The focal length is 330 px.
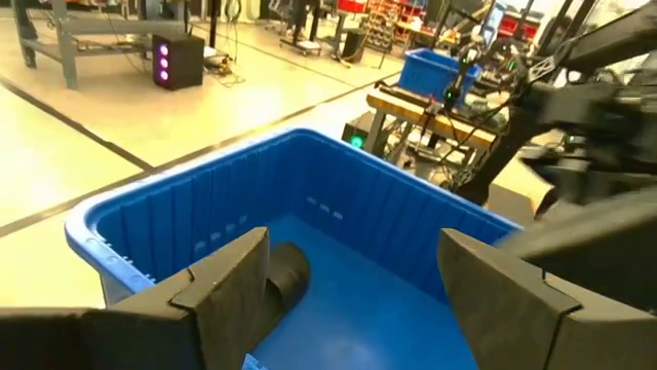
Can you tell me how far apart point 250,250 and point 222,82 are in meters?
4.14

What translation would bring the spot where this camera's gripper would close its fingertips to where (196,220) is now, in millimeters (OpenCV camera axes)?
(-206, 28, 375)

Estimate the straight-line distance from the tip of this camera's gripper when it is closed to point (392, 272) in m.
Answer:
0.56

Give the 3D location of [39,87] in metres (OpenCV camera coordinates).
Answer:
(-2.440, -0.838, 2.758)

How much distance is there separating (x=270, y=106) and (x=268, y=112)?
17.5 cm

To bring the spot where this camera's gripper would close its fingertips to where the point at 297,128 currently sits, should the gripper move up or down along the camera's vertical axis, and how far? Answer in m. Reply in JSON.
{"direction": "up", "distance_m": 0.131}

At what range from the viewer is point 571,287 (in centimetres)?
6.7

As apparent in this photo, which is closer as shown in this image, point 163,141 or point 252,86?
point 163,141

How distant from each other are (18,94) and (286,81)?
105.36 inches

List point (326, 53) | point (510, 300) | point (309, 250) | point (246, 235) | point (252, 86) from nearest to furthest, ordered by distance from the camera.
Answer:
point (510, 300) < point (246, 235) < point (309, 250) < point (252, 86) < point (326, 53)

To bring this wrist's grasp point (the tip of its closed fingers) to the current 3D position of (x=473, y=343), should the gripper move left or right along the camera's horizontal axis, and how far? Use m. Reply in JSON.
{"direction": "right", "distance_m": 0.027}

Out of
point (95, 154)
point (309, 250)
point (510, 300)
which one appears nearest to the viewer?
point (510, 300)

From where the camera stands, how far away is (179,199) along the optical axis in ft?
1.44

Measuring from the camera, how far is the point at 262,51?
5194 mm

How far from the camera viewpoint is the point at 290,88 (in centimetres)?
417.2

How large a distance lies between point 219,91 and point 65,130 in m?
1.54

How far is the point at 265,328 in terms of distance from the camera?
0.47m

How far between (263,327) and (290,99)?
366.0cm

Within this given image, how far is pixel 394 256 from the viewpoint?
63.0 cm

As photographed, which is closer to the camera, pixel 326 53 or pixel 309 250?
pixel 309 250

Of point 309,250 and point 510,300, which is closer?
point 510,300

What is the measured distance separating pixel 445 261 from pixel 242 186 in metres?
0.48

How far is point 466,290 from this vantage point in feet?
0.29

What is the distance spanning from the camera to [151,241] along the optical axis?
423mm

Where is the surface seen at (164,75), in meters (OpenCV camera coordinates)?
(-1.652, -1.119, 3.290)

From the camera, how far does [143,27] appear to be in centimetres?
324.5

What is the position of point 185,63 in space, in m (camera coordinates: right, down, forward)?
(-1.471, -1.261, 3.346)
